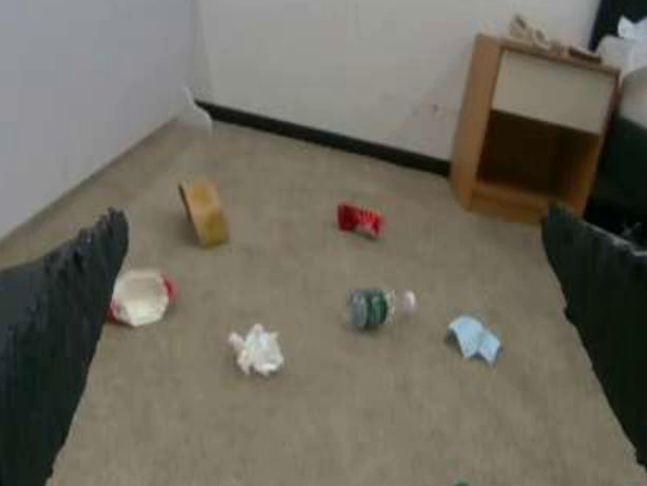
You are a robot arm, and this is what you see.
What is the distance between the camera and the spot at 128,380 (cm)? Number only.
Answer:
78.6
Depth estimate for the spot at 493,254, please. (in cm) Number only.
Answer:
151.8
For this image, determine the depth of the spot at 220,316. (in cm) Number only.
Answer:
97.7
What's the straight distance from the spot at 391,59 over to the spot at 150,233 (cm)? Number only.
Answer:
114.3
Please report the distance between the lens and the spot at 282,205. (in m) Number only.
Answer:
1.478
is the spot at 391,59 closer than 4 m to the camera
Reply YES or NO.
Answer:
YES
